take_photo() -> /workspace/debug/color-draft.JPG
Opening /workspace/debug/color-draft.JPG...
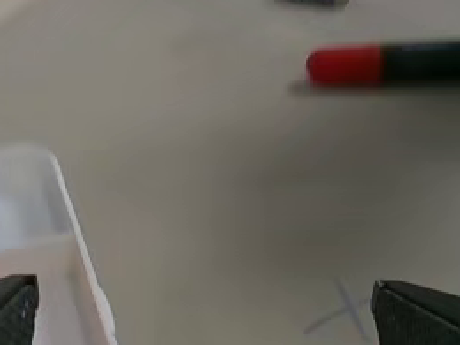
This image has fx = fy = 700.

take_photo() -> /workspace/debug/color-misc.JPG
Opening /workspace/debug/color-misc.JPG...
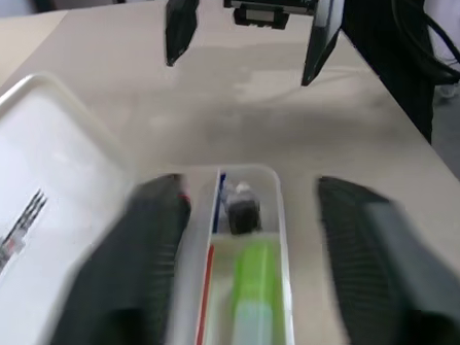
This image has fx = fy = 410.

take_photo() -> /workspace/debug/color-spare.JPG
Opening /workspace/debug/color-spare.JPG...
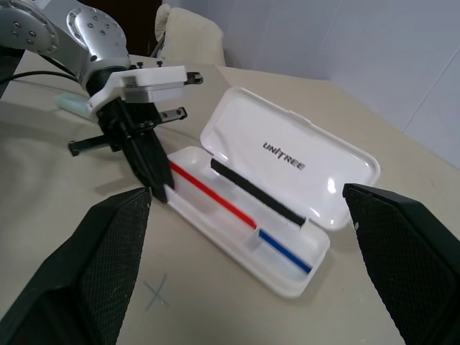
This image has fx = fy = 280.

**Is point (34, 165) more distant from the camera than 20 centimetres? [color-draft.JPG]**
Yes.

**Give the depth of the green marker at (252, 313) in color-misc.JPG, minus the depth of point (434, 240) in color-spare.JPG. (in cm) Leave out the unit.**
12.2

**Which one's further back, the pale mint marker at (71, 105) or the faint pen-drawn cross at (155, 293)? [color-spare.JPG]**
pale mint marker

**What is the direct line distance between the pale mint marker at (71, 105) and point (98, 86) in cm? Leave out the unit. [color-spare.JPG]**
12.4

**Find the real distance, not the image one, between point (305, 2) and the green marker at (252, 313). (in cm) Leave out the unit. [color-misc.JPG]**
19.9

